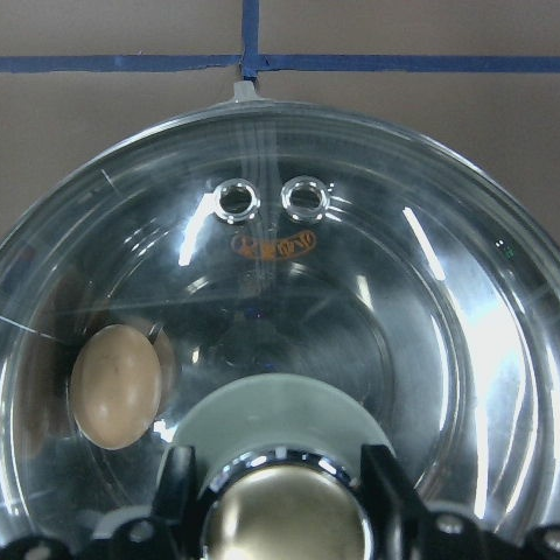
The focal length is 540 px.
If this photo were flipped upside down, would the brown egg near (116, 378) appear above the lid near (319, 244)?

Yes.

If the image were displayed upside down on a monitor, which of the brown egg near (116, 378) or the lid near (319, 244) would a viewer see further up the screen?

The brown egg.

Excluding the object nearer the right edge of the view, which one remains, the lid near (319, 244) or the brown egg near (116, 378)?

The brown egg.

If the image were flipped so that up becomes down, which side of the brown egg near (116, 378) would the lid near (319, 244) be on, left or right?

Right.

